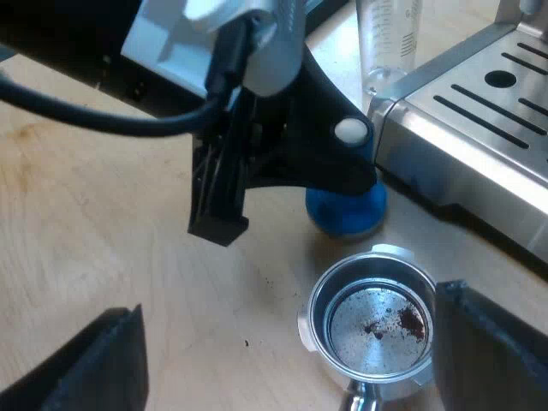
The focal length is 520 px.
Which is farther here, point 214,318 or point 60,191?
point 60,191

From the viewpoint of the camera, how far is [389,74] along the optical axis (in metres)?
0.409

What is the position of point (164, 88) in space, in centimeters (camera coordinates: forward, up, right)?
(22.6, 5.4, -5.0)

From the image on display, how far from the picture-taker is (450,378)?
10.5cm

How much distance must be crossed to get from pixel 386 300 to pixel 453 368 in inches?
5.68

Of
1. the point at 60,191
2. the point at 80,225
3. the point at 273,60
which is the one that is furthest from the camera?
the point at 60,191

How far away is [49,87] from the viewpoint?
49.9 centimetres

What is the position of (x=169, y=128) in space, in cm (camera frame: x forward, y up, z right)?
(15.0, 2.5, -3.2)

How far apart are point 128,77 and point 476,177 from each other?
0.616 feet

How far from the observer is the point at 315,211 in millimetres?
320

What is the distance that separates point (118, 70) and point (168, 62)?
0.021 meters

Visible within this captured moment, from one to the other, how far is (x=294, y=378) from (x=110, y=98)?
316 mm

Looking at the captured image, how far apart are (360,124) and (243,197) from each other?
9.4 cm

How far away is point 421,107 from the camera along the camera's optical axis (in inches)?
12.63

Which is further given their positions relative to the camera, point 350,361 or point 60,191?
point 60,191

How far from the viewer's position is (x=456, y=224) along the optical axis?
1.080 feet

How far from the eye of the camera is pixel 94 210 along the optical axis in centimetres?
38.1

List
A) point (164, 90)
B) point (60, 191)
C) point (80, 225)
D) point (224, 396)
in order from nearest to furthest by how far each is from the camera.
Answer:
1. point (164, 90)
2. point (224, 396)
3. point (80, 225)
4. point (60, 191)

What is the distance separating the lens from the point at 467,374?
3.82 inches

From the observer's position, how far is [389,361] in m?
0.231

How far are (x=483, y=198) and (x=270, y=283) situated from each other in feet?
0.432

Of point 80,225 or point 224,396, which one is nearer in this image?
point 224,396

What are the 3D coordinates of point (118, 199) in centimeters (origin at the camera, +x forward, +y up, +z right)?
(38.5, 1.2, -12.0)
